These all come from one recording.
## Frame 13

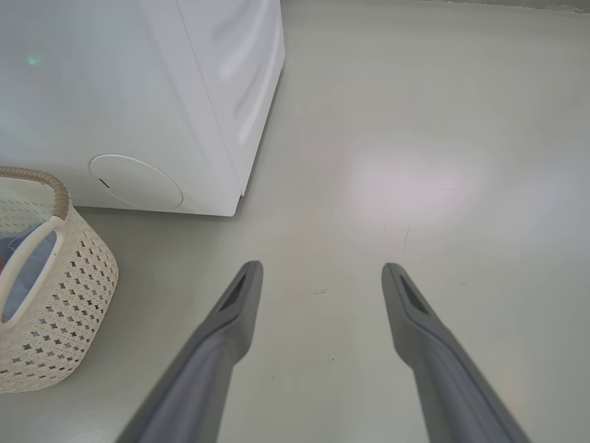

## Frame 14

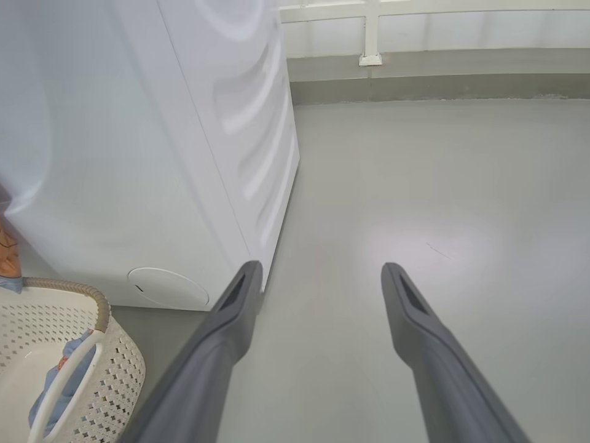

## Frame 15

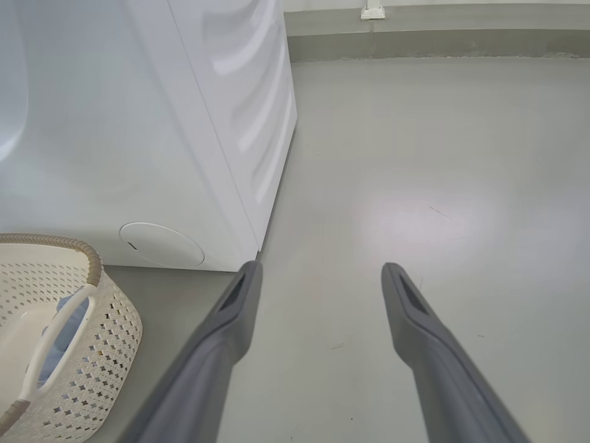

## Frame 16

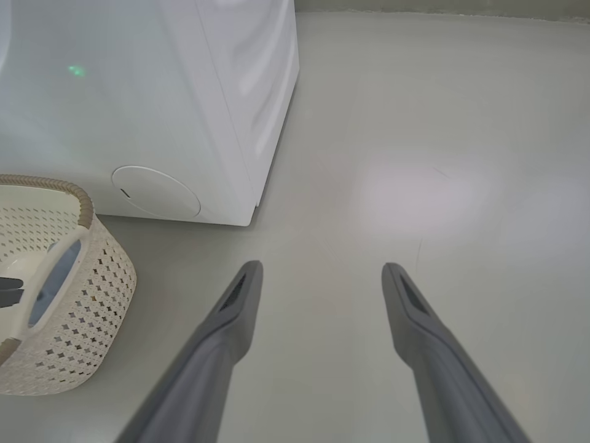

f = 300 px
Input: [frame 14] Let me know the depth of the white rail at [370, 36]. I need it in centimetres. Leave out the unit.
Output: 83.6
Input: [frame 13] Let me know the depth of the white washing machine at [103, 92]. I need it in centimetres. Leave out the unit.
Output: 25.5
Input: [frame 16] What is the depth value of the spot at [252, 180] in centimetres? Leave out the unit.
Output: 39.9
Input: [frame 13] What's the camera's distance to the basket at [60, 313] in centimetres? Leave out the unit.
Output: 29.3
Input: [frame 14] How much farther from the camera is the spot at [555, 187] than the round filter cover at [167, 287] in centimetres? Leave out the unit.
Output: 14.0
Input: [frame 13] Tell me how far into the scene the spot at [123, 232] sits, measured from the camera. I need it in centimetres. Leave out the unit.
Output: 42.9
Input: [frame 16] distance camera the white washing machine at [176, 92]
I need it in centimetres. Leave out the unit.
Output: 24.6
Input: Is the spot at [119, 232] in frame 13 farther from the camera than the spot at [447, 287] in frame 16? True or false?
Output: true
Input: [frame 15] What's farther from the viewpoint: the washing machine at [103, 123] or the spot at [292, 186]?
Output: spot at [292, 186]
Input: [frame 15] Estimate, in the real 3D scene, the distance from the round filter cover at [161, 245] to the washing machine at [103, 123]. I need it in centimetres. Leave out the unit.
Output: 17.9
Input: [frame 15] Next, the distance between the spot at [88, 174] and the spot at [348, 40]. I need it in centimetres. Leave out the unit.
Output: 75.7
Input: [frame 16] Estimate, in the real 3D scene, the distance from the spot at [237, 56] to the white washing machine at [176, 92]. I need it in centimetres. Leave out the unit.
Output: 10.5
